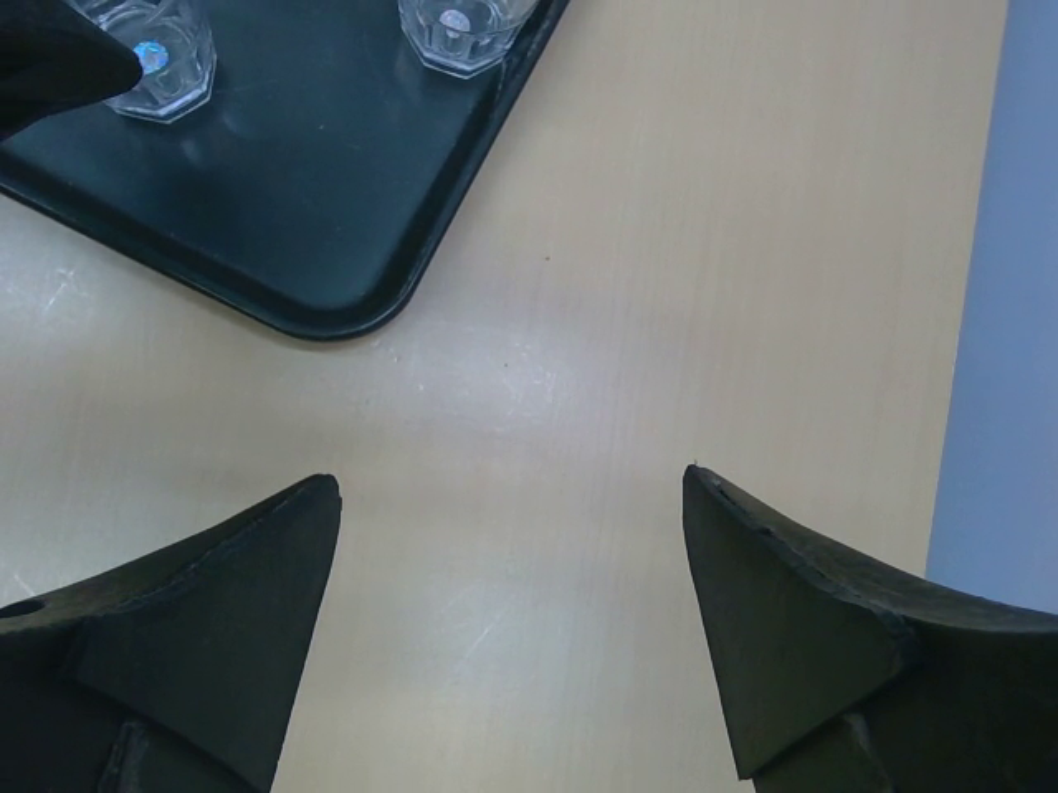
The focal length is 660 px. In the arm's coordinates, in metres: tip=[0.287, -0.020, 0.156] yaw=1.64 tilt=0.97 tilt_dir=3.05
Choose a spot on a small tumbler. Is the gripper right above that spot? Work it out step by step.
Small tumbler: pixel (460, 37)
Where the gripper would land: (452, 472)
Offset right in the picture ~ 0.002 m
Offset up in the picture ~ 0.185 m
Picture right, in the arm's axes = (cos(yaw), sin(yaw)) = (cos(1.64), sin(1.64)) = (-0.069, 0.998)
Picture up, in the arm's axes = (-sin(yaw), cos(yaw)) = (-0.998, -0.069)
Move = offset right * picture right + offset up * picture up = 0.002 * (-0.069, 0.998) + 0.185 * (-0.998, -0.069) = (-0.185, -0.011) m
Target = tip + move = (0.287, -0.020) + (-0.185, -0.011) = (0.102, -0.031) m
Distance to move = sqrt((-0.185)**2 + (-0.011)**2) = 0.185 m
Lined up (within 0.02 m)? 0.185 >= 0.02, so no
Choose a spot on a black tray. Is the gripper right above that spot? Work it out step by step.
Black tray: pixel (300, 199)
Where the gripper would land: (452, 472)
Offset right in the picture ~ -0.062 m
Offset up in the picture ~ 0.112 m
Picture right, in the arm's axes = (cos(yaw), sin(yaw)) = (cos(1.64), sin(1.64)) = (-0.069, 0.998)
Picture up, in the arm's axes = (-sin(yaw), cos(yaw)) = (-0.998, -0.069)
Move = offset right * picture right + offset up * picture up = -0.062 * (-0.069, 0.998) + 0.112 * (-0.998, -0.069) = (-0.107, -0.070) m
Target = tip + move = (0.287, -0.020) + (-0.107, -0.070) = (0.180, -0.090) m
Distance to move = sqrt((-0.107)**2 + (-0.070)**2) = 0.128 m
Lined up (within 0.02 m)? 0.128 >= 0.02, so no
